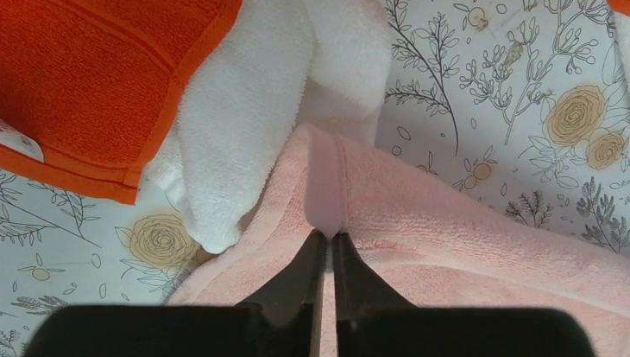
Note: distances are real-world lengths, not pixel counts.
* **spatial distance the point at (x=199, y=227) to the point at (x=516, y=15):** 7.8 inches.
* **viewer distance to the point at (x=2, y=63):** 6.1 inches.
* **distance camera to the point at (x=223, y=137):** 6.3 inches.
